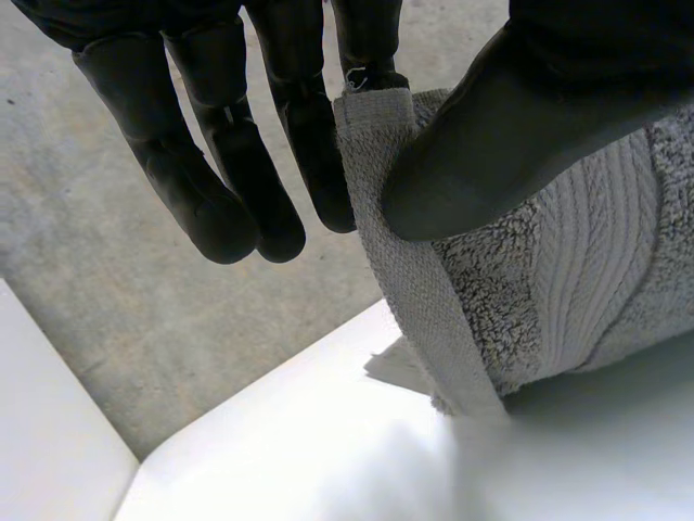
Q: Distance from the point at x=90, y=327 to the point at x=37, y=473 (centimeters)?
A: 20.5
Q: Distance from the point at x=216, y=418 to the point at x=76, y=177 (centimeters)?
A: 36.0
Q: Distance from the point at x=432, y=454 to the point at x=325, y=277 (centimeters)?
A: 38.2
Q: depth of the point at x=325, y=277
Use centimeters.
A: 62.6
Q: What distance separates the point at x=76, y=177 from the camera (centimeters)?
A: 54.3
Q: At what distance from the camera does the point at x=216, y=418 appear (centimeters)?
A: 55.3
